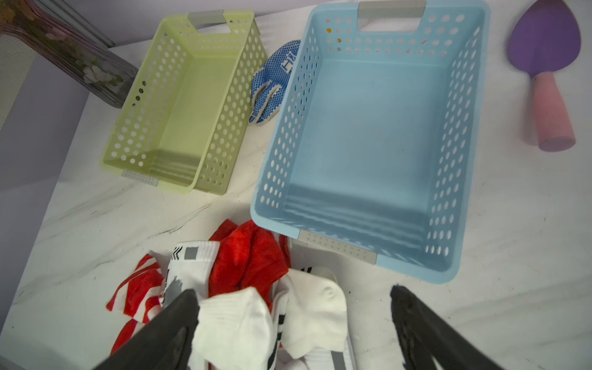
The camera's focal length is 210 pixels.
(1) Give me the side offset to the white sock at pixel (315, 322), measured from the fingertips.
Options: 2.4 centimeters right | 2.4 centimeters left
Solution: 2.4 centimeters right
(2) Quick one: gripper-relative move to the blue dotted glove, all three components?
Options: 4.4 centimeters left, 7.3 centimeters down, 35.5 centimeters forward | 4.4 centimeters left, 7.3 centimeters up, 35.5 centimeters forward | 4.4 centimeters right, 7.3 centimeters up, 35.5 centimeters forward | 4.4 centimeters right, 7.3 centimeters down, 35.5 centimeters forward
Solution: 4.4 centimeters left, 7.3 centimeters up, 35.5 centimeters forward
(3) How far must the jaws travel forward to reach the level of the blue basket at pixel (367, 170)?
Options: 21.3 centimeters | 9.7 centimeters
Solution: 21.3 centimeters
(4) For the next grasp on the green basket at pixel (175, 139), shift left or shift right?
Options: left | right
Solution: left
(5) Tell me which way, left or right, the TCP should go for the blue basket at pixel (367, 170).
Options: left | right
Solution: right
